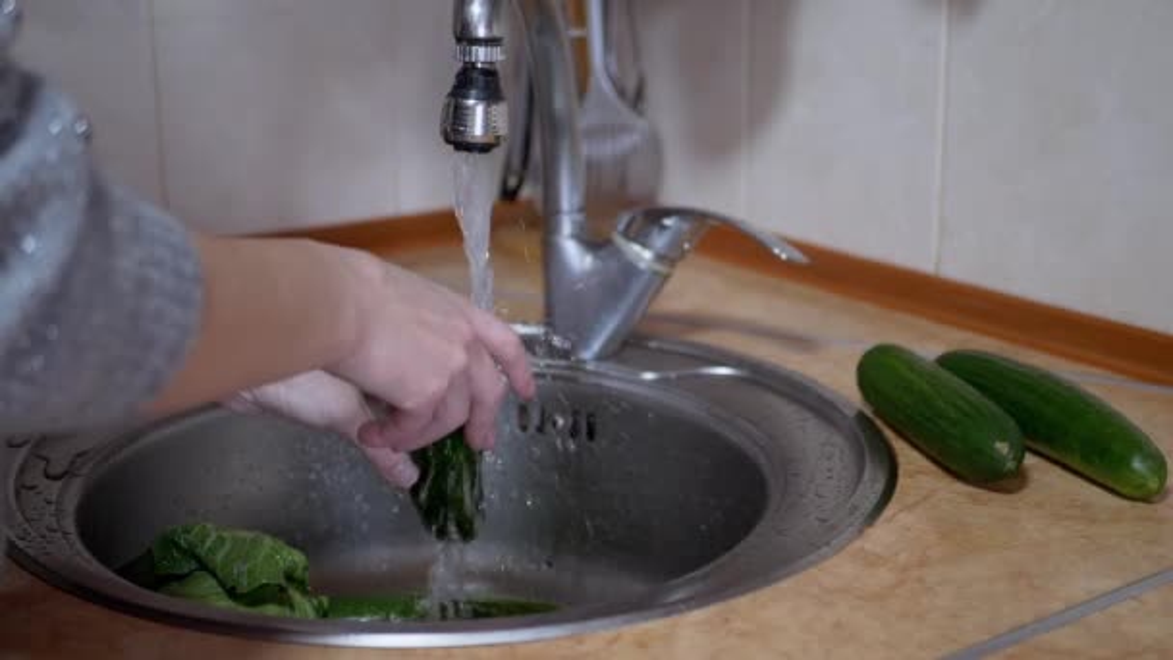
<question>Jaw opening for the green cucumber at (x=1067, y=423)?
A) 0.02 metres B) 0.04 metres</question>
<answer>B</answer>
